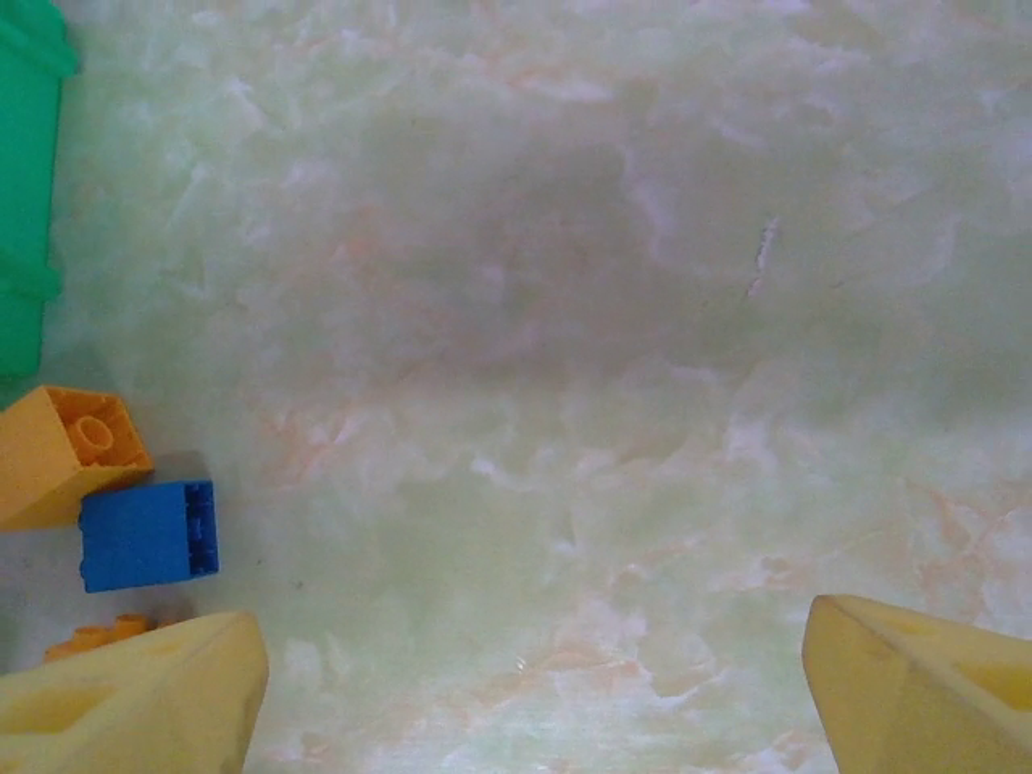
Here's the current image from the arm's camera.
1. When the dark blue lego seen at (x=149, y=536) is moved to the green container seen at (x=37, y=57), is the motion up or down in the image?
up
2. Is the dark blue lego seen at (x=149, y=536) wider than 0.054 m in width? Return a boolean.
false
